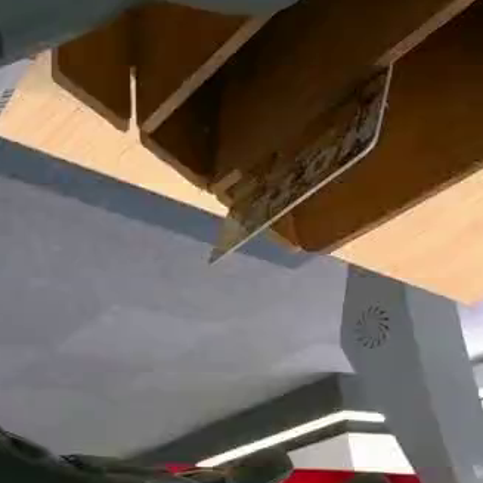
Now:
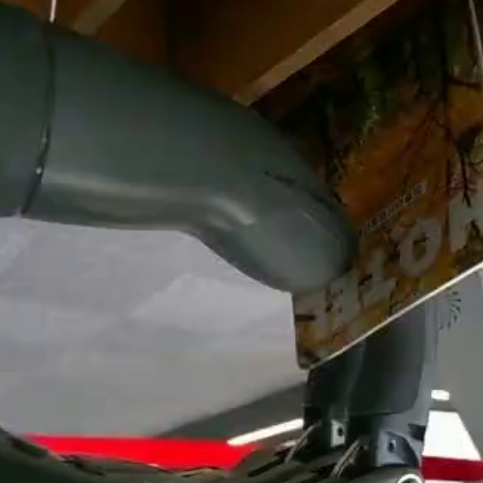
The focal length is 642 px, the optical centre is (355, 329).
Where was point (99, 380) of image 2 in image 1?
[28, 421]
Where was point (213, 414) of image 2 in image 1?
[149, 451]
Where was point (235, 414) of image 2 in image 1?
[173, 450]
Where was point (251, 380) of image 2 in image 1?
[188, 414]
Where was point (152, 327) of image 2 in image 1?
[84, 363]
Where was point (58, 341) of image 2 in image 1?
out of view
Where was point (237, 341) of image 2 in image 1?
[172, 375]
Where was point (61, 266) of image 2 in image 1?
out of view
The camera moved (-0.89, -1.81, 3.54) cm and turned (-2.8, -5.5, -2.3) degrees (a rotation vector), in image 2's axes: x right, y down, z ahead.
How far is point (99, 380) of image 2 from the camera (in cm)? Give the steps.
In image 1: (28, 421)
Lens distortion: small
Without the rotation = (28, 421) rotated by (2.8, 5.5, 2.3) degrees = (101, 375)
Disparity in y = 375 - 380 = -5 px, too small to triangulate
Depth ≈ 313.8 cm
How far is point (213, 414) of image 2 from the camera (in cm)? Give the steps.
In image 1: (149, 451)
Lens distortion: small
Without the rotation = (149, 451) rotated by (2.8, 5.5, 2.3) degrees = (213, 409)
Disparity in y = 409 - 414 = -5 px, too small to triangulate
Depth ≈ 389.8 cm
